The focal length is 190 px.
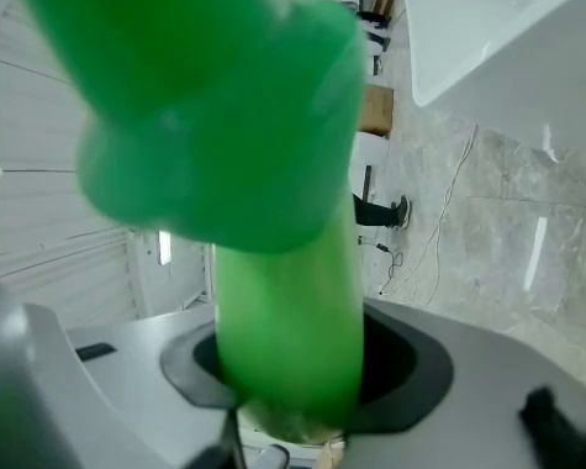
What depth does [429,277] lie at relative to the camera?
1119 millimetres

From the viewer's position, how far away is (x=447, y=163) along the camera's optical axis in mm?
952

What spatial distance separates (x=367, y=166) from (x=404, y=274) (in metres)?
1.946

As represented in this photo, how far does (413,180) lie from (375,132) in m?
1.111

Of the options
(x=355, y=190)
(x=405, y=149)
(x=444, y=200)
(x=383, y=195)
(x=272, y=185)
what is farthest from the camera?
(x=355, y=190)

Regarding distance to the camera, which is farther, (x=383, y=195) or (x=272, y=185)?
(x=383, y=195)

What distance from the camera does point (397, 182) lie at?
69.50 inches

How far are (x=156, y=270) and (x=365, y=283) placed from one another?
9.858 ft

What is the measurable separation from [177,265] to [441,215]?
3.452 meters

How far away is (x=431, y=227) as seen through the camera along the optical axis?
1150mm

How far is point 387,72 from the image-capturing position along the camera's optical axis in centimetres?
188.2

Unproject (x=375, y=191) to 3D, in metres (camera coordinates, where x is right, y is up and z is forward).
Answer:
(1.195, 0.597, 2.496)

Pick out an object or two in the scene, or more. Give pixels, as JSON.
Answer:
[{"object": "bright green cleaner bottle", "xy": [279, 298]}]

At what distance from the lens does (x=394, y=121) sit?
1813 mm

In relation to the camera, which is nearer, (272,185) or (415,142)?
(272,185)

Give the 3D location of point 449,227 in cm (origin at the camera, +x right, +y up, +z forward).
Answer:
(96.7, 1.3, 94.7)

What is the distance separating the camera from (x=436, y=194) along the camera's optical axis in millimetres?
1096

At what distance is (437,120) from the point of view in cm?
100.8
